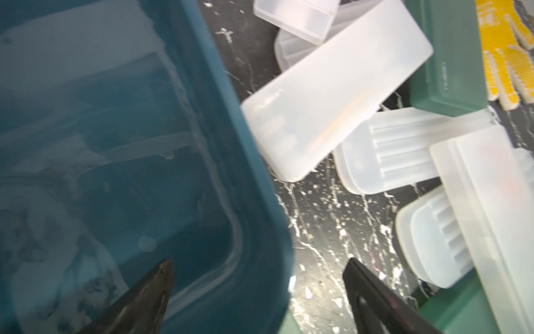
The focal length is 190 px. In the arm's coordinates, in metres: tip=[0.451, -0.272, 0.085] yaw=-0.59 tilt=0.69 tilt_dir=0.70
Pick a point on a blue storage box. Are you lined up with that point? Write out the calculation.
Blue storage box: at (136, 180)
Where the gripper would land if lowered straight down: (244, 242)
Error right in the image ~ -0.087 m
Error up in the image ~ 0.047 m
Image right, in the arm's axes = (cos(yaw), sin(yaw)) = (cos(-0.59), sin(-0.59)) = (0.831, -0.556)
Image up, in the arm's axes = (-sin(yaw), cos(yaw)) = (0.556, 0.831)
Move = error right * image right + error up * image up = -0.087 * (0.831, -0.556) + 0.047 * (0.556, 0.831) = (-0.046, 0.087) m
Target = tip + move = (0.451, -0.272) + (-0.046, 0.087) = (0.405, -0.185) m
Distance to move = sqrt((-0.046)**2 + 0.087**2) = 0.098 m
Lined up (within 0.02 m)? 0.098 >= 0.02, so no
